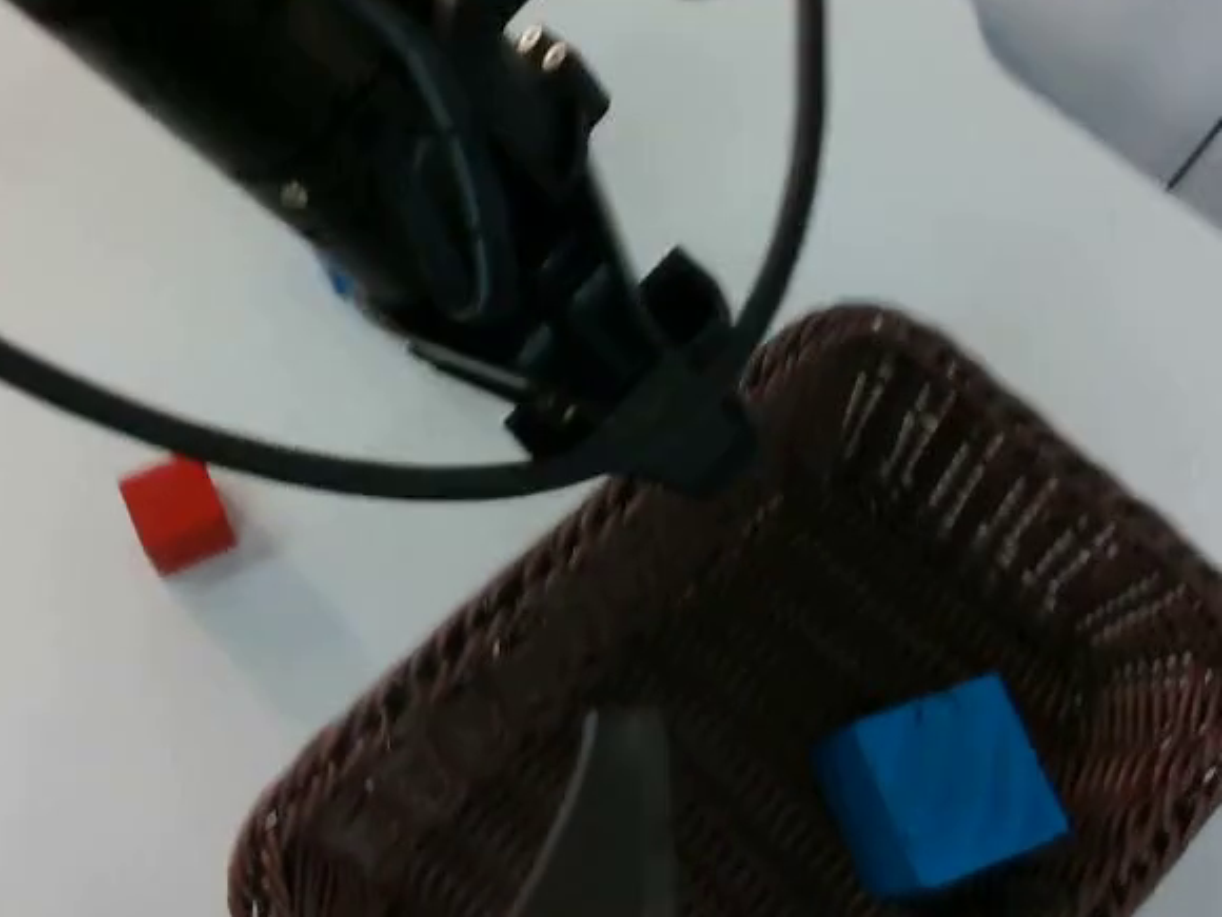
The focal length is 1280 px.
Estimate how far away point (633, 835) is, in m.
0.09
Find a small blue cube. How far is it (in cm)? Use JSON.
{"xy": [938, 791], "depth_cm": 37.5}
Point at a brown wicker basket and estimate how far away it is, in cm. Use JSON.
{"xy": [919, 542], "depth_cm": 46.7}
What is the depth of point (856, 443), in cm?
46.9
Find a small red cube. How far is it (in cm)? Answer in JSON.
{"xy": [175, 506], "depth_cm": 44.0}
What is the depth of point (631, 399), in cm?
28.3
